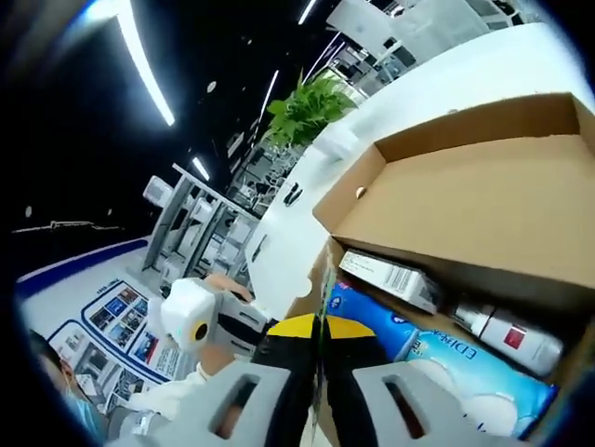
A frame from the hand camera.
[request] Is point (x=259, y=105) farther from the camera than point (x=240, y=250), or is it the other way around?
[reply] Point (x=259, y=105).
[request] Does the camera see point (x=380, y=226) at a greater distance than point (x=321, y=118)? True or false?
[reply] False.
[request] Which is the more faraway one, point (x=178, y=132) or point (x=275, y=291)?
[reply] Point (x=178, y=132).
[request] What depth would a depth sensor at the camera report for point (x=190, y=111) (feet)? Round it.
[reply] 7 ft.
